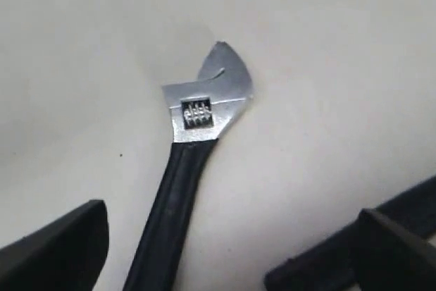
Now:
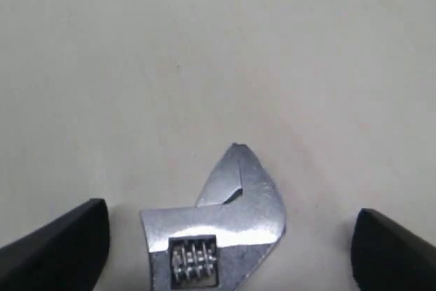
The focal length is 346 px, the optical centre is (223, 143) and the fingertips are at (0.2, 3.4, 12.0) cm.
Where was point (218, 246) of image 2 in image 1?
[211, 103]
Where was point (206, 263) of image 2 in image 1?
[205, 114]
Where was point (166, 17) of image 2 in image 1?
out of view
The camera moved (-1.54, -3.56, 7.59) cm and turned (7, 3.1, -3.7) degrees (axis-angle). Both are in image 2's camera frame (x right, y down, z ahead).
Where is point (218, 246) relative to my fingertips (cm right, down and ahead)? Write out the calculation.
Match in image 1: (211, 103)
Lens distortion: small
Corrected for the turn = (211, 103) rotated by (-7, -3.1, 3.7) degrees = (194, 144)
Shift in y = 144 − 246 = -102 px
Pixels from centre = 144 − 143 = 1 px
Depth = (focal length × move down − pixels from centre × move ahead) / shift = (346 × (-3.56) − 1 × 7.59) / (-102) = (-1231.76 − 7.59) / (-102) = -1239.35 / (-102) = 12.2 cm
Right of the camera = (x − centre x) × depth / focal length = (218 − 223) × 12.2 / 346 = -0.2 cm
Down from the camera = (y − centre y) × depth / focal length = (246 − 143) × 12.2 / 346 = 3.6 cm
From the fingertips = (right, down, depth) − fingertips = (-0.2, 3.6, 12.2) − (0.2, 3.4, 12.0) = (-0.4, 0.2, 0.2) cm
If I closed now, would that point be between the fingertips? yes
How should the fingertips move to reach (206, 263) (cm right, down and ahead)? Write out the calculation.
Match in image 1: (205, 114)
Lens distortion: small
Corrected for the turn = (205, 114) rotated by (-7, -3.1, 3.7) degrees = (187, 155)
Shift in y = 155 − 263 = -108 px
Pixels from centre = 155 − 143 = 12 px
Depth = (focal length × move down − pixels from centre × move ahead) / shift = (346 × (-3.56) − 12 × 7.59) / (-108) = (-1231.76 − 91.08) / (-108) = -1322.84 / (-108) = 12.2 cm
Right of the camera = (x − centre x) × depth / focal length = (206 − 223) × 12.2 / 346 = -0.6 cm
Down from the camera = (y − centre y) × depth / focal length = (263 − 143) × 12.2 / 346 = 4.2 cm
From the fingertips = (right, down, depth) − fingertips = (-0.6, 4.2, 12.2) − (0.2, 3.4, 12.0) = (-0.8, 0.8, 0.2) cm
If I closed now, would that point be between the fingertips? yes
